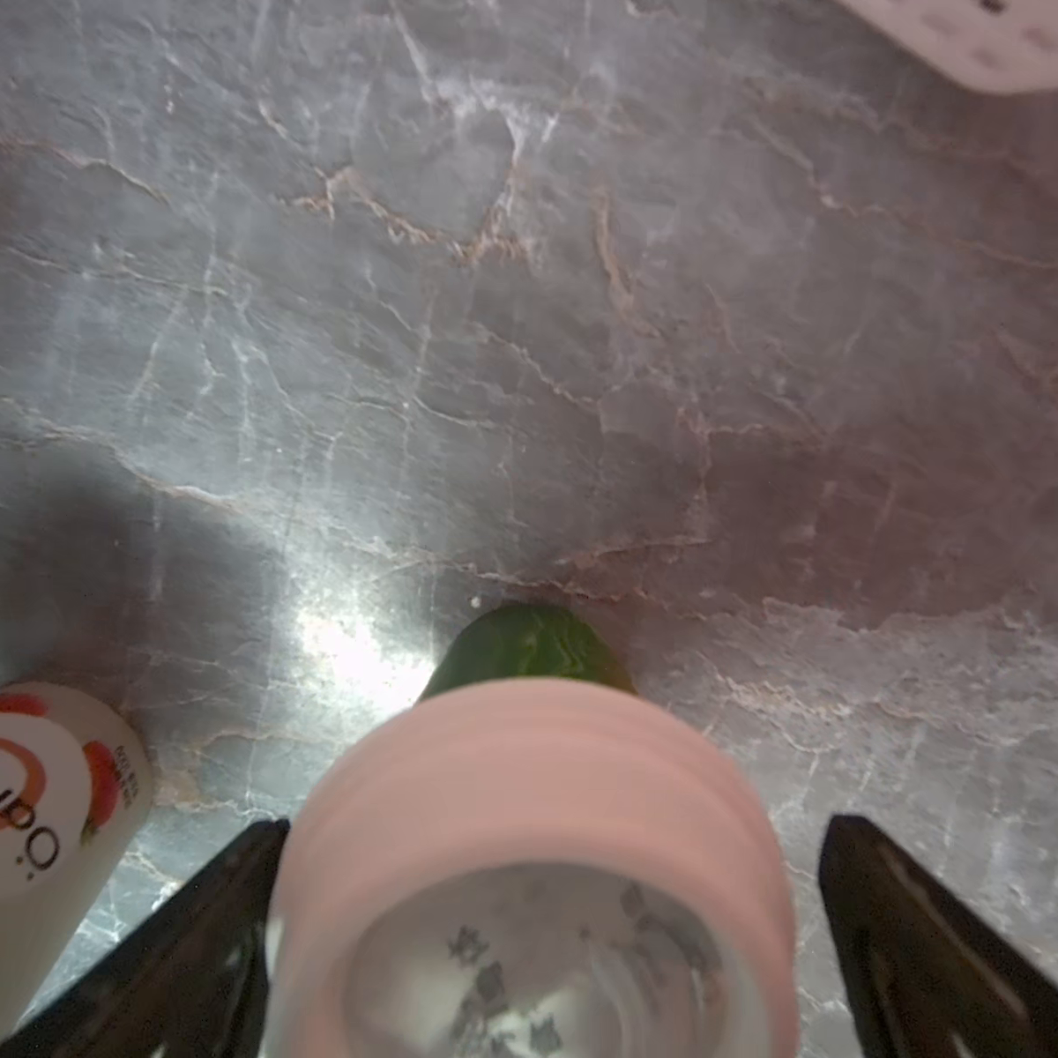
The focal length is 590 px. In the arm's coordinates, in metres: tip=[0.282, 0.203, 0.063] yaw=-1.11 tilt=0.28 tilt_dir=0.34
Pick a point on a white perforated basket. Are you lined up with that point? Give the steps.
White perforated basket: at (1004, 49)
Spot straight below the gripper: (547, 694)
Offset right in the picture ≈ 0.088 m
Offset up in the picture ≈ 0.129 m
Picture right, in the arm's axes = (cos(yaw), sin(yaw)) = (cos(-1.11), sin(-1.11)) = (0.445, -0.896)
Picture up, in the arm's axes = (-sin(yaw), cos(yaw)) = (0.896, 0.445)
Move = offset right × picture right + offset up × picture up = 0.088 × (0.445, -0.896) + 0.129 × (0.896, 0.445) = (0.155, -0.021) m
Goal = tip + move = (0.282, 0.203) + (0.155, -0.021) = (0.437, 0.182) m
Length of the move = √(0.155² + (-0.021)²) = 0.156 m
Lined up (within 0.02 m)? 0.156 ≥ 0.02, so no
